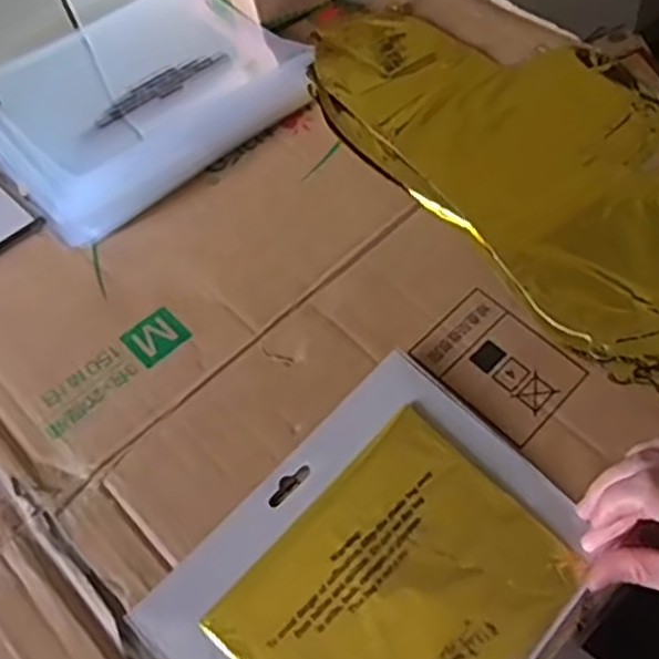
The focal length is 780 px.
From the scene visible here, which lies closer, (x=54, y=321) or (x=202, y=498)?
(x=202, y=498)

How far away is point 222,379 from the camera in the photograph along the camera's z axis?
1.604ft

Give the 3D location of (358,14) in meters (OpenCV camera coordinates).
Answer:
(0.025, -0.271, 0.654)

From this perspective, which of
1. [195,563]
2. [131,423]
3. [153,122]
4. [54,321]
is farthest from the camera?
[153,122]

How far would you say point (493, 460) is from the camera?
17.19 inches

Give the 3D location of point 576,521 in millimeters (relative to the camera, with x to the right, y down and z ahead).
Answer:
(134, 104, 417)

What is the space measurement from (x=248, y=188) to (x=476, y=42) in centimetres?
23.4

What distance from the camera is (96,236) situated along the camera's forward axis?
564mm

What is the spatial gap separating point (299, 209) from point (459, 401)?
18.7 cm

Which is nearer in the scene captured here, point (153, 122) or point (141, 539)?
point (141, 539)

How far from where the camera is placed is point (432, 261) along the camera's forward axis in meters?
0.514

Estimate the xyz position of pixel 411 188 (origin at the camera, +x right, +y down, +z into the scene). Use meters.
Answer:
(0.059, -0.100, 0.544)

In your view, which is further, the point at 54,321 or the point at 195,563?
the point at 54,321

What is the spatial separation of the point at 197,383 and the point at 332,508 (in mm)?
118

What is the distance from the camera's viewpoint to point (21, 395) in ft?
1.657

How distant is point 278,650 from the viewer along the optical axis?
0.403 metres

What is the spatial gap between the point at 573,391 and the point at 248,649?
0.733 feet

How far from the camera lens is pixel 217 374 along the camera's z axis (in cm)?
49.1

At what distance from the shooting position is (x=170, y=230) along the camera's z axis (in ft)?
1.845

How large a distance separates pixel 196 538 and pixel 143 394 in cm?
9.7

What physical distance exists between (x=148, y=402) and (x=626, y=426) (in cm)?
28.2

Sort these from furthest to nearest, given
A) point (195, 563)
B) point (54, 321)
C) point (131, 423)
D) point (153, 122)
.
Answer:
point (153, 122), point (54, 321), point (131, 423), point (195, 563)

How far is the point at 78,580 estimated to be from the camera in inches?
17.47
